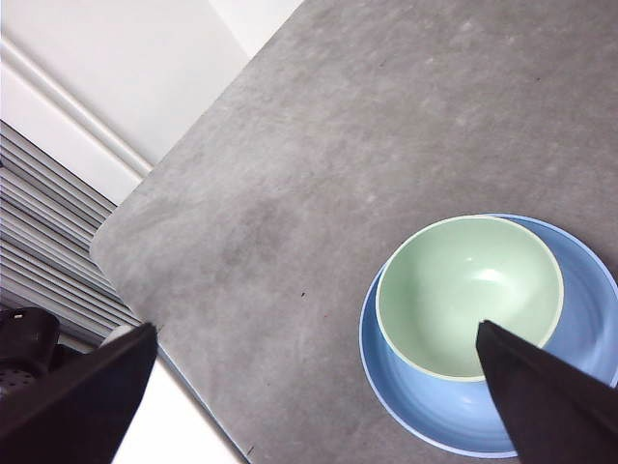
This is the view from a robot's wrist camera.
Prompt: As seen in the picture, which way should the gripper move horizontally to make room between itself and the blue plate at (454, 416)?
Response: left

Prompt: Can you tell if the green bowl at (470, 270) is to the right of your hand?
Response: Yes.

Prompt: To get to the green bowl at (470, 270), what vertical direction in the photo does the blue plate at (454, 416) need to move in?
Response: up

